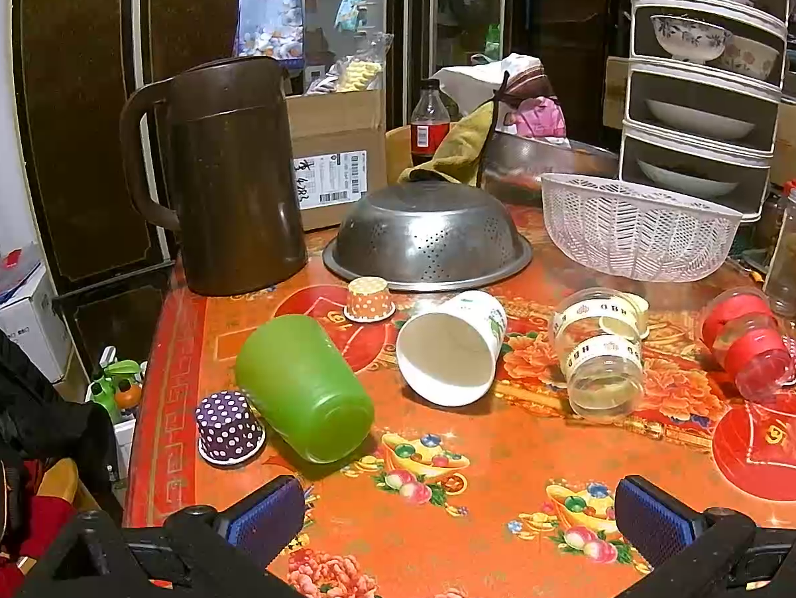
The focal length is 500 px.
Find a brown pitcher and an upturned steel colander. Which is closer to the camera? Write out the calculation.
Brown pitcher: at (234, 176), depth ≈ 45.2 cm
Upturned steel colander: at (429, 239), depth ≈ 51.4 cm
Depths: 45.2 < 51.4
Closer: brown pitcher
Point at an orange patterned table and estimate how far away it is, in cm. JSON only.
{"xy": [499, 494], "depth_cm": 29.0}
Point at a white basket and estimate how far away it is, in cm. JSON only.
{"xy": [638, 229], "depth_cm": 42.9}
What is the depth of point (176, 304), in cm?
48.9
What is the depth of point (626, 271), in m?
0.469
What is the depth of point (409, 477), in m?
0.301
